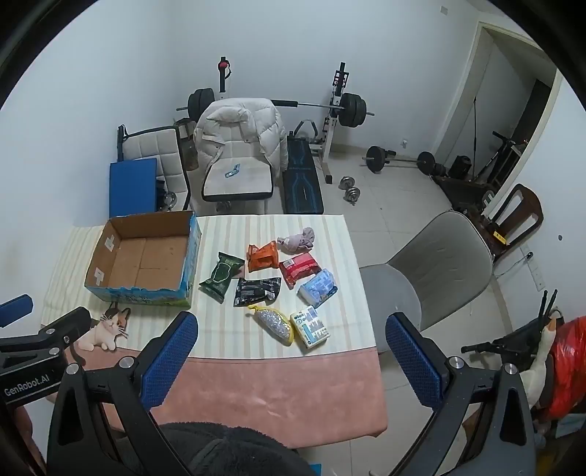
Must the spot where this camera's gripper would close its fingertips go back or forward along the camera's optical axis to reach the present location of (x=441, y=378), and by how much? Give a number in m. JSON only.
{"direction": "back", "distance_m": 0.070}

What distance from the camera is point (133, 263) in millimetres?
573

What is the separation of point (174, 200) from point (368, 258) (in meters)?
1.313

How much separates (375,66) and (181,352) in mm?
2328

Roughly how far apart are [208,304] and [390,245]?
57.74 inches

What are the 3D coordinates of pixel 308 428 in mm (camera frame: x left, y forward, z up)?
(-41, 387, -410)

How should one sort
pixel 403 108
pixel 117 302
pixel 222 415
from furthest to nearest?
pixel 403 108 > pixel 117 302 > pixel 222 415

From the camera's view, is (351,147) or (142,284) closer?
(142,284)

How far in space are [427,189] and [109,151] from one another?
2.835 meters

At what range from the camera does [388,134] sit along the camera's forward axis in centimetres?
211.0

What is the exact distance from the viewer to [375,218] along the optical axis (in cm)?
177.6

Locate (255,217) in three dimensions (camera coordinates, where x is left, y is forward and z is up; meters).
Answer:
(0.113, 0.728, 0.098)

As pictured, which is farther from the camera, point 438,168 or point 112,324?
point 438,168

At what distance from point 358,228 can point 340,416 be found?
1.444 m

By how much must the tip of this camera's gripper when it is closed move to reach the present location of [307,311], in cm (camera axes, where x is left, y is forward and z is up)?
(-3.9, 38.7, -11.5)

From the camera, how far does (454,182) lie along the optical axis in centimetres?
227.4

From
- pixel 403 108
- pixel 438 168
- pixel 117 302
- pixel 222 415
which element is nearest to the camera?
pixel 222 415

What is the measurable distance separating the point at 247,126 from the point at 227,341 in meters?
1.198

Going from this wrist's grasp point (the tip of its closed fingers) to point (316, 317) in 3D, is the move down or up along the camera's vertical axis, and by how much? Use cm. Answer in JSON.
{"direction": "down", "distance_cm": 12.7}

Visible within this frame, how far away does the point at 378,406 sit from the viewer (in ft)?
1.382

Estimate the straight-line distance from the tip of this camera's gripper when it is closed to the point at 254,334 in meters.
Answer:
0.434

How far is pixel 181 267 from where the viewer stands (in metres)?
0.588

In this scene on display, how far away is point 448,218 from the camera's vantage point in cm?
72.8

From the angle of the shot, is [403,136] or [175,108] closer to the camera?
[175,108]

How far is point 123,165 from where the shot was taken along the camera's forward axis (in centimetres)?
87.3

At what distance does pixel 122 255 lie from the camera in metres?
0.584

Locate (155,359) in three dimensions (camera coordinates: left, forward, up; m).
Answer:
(0.054, 0.071, -0.045)
